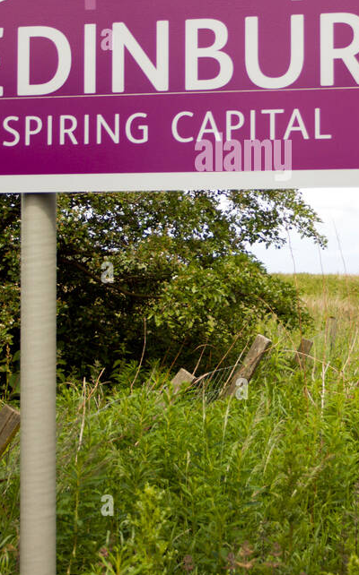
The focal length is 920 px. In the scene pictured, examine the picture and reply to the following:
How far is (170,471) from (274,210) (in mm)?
4582

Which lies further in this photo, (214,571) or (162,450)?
(162,450)

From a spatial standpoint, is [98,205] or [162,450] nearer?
[162,450]

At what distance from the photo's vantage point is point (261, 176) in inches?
118

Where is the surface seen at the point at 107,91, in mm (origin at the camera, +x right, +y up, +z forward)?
(-251, 679, 3166)

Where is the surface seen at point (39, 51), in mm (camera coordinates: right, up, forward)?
(-496, 832, 3221)

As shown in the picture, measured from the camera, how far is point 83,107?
3194 millimetres

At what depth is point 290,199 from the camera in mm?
8666

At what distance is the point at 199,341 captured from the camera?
868 centimetres

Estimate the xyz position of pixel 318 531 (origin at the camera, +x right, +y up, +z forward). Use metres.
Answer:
(0.58, -1.02, 3.95)

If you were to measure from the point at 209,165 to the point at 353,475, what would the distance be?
196 centimetres

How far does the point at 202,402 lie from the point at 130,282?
309 cm

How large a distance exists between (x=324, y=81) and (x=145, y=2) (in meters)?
0.69

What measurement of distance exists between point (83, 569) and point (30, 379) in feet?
2.94

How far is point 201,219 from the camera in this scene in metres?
8.63

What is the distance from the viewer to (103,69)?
3.16m

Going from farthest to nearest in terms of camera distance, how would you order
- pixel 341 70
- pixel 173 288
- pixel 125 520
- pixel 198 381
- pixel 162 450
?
pixel 173 288, pixel 198 381, pixel 162 450, pixel 125 520, pixel 341 70

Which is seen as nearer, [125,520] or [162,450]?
[125,520]

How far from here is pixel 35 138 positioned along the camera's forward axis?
3.25 meters

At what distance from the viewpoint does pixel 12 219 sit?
8.56 m

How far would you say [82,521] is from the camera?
3.98 metres

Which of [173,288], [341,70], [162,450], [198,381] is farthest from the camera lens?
[173,288]

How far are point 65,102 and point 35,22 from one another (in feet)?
1.01
